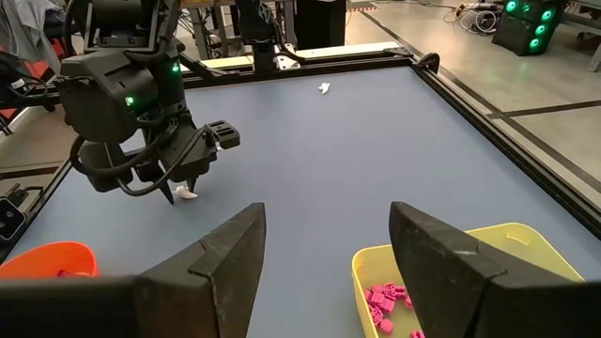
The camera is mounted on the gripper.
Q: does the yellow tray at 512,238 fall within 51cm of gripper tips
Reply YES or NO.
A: YES
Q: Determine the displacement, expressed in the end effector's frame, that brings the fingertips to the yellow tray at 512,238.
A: right by 20.6cm, down by 12.0cm and forward by 16.8cm
